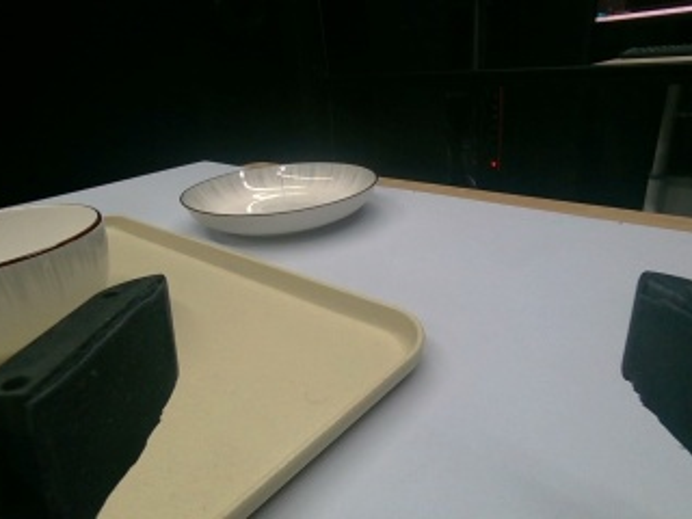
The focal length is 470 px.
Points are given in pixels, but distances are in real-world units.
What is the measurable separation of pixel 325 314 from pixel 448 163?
1.229 m

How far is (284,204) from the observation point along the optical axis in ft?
1.548

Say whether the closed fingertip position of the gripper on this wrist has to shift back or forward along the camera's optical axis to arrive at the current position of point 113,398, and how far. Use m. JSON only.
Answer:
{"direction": "back", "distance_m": 0.042}

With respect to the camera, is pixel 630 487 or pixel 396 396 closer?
pixel 630 487

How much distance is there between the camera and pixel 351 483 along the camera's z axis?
164mm

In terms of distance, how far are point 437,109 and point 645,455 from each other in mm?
1281

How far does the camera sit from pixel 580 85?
1030 mm

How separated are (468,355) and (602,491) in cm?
8.4

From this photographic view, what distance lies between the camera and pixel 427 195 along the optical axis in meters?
0.472

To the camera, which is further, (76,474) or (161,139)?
(161,139)

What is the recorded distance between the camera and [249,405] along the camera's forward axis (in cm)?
20.2

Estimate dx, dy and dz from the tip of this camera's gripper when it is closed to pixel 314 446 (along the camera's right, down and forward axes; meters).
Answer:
(-0.022, 0.060, 0.054)

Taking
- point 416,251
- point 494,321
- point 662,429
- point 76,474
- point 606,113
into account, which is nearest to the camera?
point 76,474

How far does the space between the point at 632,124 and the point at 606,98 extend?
0.126 meters

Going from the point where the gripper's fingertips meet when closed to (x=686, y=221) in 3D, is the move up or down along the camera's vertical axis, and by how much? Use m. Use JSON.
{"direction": "up", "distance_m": 0.040}

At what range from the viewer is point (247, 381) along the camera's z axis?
8.55 inches

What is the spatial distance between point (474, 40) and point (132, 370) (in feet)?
4.955

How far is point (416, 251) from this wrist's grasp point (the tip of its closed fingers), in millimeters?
237

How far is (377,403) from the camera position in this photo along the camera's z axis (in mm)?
200

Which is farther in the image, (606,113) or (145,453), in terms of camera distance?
(606,113)

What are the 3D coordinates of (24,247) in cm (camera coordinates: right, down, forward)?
(-20.0, -0.7, 29.5)

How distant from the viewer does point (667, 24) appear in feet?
4.286

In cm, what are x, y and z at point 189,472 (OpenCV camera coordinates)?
(-5.7, 7.8, 17.2)

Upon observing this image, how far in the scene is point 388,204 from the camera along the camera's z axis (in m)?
0.455

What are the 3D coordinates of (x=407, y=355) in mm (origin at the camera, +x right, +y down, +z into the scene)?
(27, 42, 206)

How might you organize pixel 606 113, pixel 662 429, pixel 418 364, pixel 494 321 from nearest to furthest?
1. pixel 662 429
2. pixel 418 364
3. pixel 494 321
4. pixel 606 113

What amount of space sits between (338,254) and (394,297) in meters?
0.080
